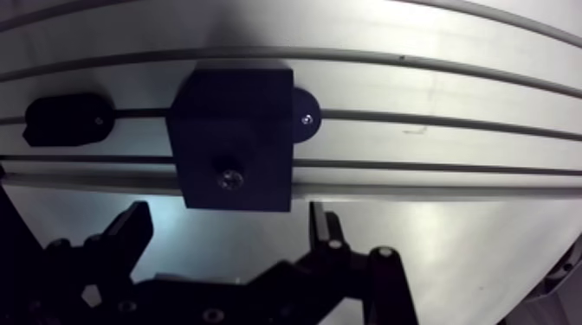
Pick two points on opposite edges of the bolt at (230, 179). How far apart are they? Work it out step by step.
Real span ≈ 1.6 cm
Edge pixels: (217, 179), (243, 179)
Span in pixels = 243 − 217 = 26 px
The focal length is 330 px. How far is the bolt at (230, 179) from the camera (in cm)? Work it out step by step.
Depth = focal length × real span ÷ span in pixels = 330 × 1.6 ÷ 26 = 20.3 cm
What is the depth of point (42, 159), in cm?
29.2
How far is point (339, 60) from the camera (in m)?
0.229
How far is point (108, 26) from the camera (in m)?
0.206
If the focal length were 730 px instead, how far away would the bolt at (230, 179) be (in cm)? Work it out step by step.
Depth = focal length × real span ÷ span in pixels = 730 × 1.6 ÷ 26 = 44.9 cm
